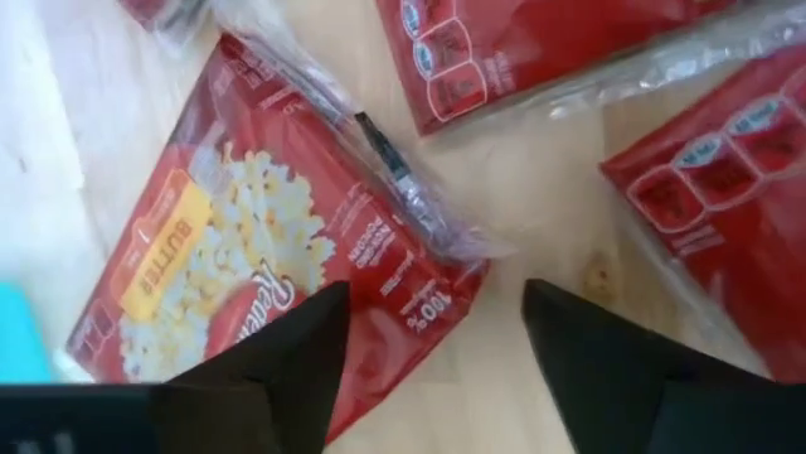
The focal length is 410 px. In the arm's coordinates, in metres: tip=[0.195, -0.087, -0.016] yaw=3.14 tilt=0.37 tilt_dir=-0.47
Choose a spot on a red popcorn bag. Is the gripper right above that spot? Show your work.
Red popcorn bag: at (271, 270)
Where the gripper would land: (444, 302)
Offset right in the picture ≈ -0.047 m
Offset up in the picture ≈ 0.007 m
Picture right, in the arm's axes = (cos(yaw), sin(yaw)) = (cos(3.14), sin(3.14)) = (-1.000, 0.002)
Picture up, in the arm's axes = (-sin(yaw), cos(yaw)) = (-0.002, -1.000)
Move = offset right × picture right + offset up × picture up = -0.047 × (-1.000, 0.002) + 0.007 × (-0.002, -1.000) = (0.047, -0.007) m
Target = tip + move = (0.195, -0.087) + (0.047, -0.007) = (0.242, -0.094) m
Distance to move = √(0.047² + (-0.007)²) = 0.048 m
Lined up (within 0.02 m)? 0.048 ≥ 0.02, so no
